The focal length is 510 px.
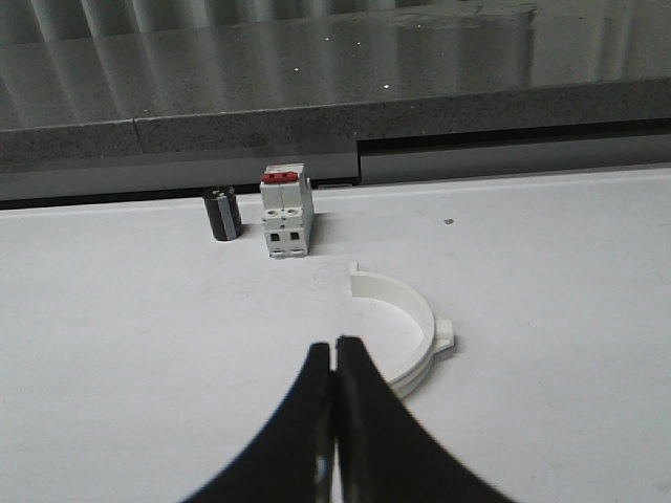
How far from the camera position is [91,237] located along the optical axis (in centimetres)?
53.7

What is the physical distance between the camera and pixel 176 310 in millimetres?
417

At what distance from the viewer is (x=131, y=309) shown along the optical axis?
1.392 feet

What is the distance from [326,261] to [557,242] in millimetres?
198

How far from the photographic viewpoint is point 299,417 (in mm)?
81

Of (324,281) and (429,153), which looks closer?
(324,281)

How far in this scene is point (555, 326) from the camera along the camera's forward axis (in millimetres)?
356

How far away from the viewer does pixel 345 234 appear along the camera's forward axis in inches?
19.37

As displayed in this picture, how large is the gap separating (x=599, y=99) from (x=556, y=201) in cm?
10.4

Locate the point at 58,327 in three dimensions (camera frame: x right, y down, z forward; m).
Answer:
(-0.218, 0.070, 0.415)

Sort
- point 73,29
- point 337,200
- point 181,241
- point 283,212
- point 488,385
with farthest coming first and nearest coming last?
point 73,29
point 337,200
point 181,241
point 283,212
point 488,385

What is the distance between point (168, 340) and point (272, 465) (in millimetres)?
342

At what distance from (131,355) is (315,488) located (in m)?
0.348

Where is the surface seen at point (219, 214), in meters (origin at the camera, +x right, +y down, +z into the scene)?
(-0.107, -0.024, 0.489)

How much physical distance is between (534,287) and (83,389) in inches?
13.02

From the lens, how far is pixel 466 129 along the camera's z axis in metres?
0.518

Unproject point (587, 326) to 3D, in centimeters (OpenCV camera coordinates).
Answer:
(17.3, 5.9, 35.2)

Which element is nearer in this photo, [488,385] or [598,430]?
[598,430]

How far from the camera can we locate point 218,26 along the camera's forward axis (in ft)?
3.336

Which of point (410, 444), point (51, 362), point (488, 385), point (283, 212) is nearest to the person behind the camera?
point (410, 444)

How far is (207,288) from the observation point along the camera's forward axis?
1.438 ft

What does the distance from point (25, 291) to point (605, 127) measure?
0.580 meters

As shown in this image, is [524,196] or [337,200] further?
[337,200]
